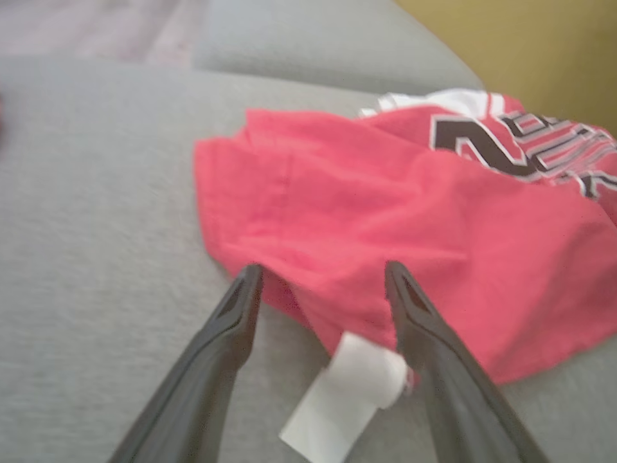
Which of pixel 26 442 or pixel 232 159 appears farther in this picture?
pixel 232 159

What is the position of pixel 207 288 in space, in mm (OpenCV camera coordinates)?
(-49, 27, 152)

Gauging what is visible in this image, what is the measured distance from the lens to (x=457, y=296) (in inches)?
5.77

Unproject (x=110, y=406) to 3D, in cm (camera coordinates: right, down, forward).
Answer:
(-7.5, 6.6, 11.6)

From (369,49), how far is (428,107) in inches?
15.63

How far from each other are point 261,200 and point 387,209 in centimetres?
6.9

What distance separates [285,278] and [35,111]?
237 mm

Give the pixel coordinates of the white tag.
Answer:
(341,391)

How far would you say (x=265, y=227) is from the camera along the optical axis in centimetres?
16.2

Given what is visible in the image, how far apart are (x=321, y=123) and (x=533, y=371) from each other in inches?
7.48

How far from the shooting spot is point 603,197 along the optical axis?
188 mm

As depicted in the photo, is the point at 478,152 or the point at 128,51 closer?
the point at 478,152

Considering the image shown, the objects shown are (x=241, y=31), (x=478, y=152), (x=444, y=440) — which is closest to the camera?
(x=444, y=440)

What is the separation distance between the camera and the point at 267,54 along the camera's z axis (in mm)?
495

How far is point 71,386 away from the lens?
118 millimetres

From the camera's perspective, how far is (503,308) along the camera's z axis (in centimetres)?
13.7

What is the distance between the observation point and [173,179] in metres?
0.198

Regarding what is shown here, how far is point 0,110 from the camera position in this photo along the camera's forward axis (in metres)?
0.226
